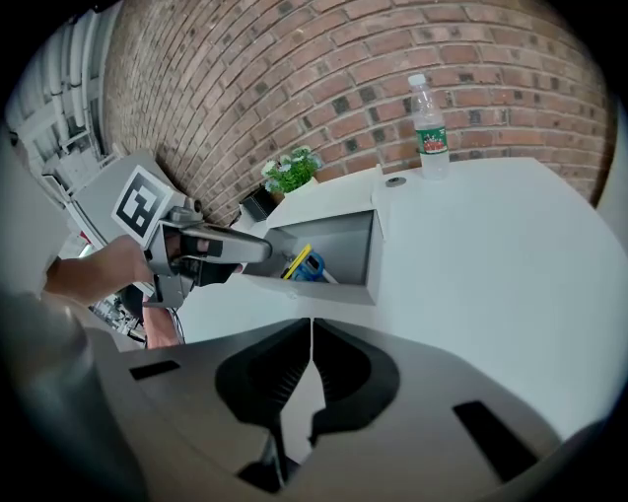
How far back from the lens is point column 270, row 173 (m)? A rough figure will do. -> 0.37 m.
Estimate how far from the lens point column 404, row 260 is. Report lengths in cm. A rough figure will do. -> 19 cm.
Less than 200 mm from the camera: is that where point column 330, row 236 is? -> No.
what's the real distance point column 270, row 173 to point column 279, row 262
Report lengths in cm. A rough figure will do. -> 25 cm.
